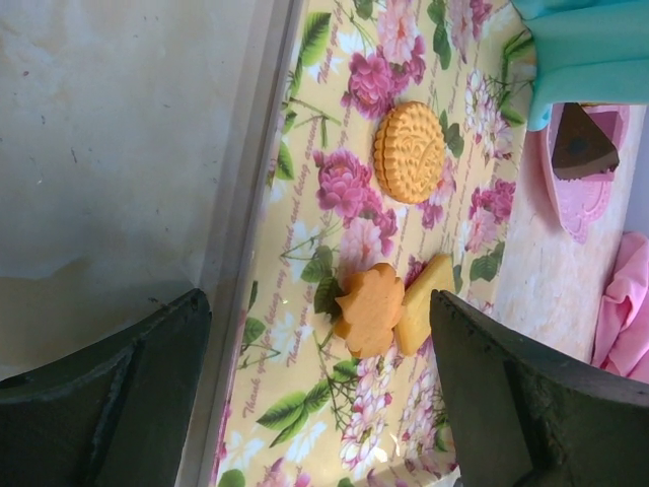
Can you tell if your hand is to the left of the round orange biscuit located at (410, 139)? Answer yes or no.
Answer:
yes
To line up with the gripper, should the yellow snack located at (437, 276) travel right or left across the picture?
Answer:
left
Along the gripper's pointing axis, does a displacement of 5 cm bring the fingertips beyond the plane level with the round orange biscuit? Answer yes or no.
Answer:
no
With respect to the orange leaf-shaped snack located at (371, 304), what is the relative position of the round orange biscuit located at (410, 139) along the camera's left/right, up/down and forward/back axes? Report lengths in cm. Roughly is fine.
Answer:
right 2 cm, up 8 cm and forward 1 cm
